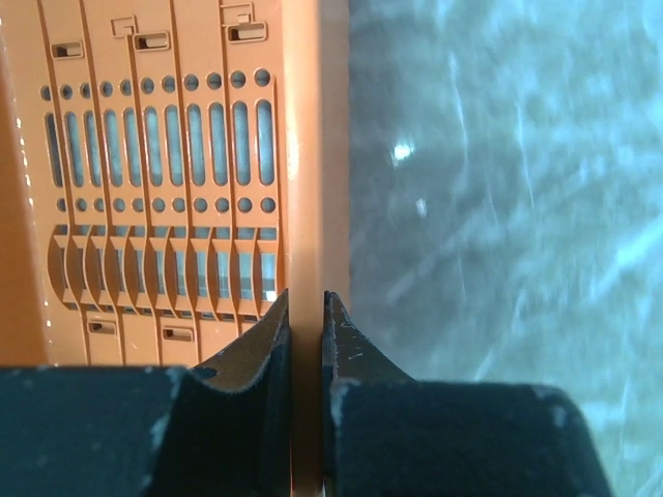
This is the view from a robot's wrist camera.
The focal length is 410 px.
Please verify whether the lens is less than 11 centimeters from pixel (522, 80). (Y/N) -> N.
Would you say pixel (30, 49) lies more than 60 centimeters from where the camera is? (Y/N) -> N.
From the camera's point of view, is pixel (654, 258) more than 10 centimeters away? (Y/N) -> Y.
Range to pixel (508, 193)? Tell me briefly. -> The image puts pixel (508, 193) at a depth of 25.1 centimeters.
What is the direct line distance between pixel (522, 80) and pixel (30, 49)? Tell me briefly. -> Straight-line distance, pixel (522, 80) to pixel (30, 49): 29.1 centimeters.
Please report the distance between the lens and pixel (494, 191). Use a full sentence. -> As far as I can tell, pixel (494, 191) is 25.2 centimeters from the camera.
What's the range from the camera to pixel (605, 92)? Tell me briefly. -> Pixel (605, 92) is at a depth of 23.0 centimeters.
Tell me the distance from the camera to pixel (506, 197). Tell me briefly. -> Pixel (506, 197) appears at a camera distance of 25.1 centimeters.
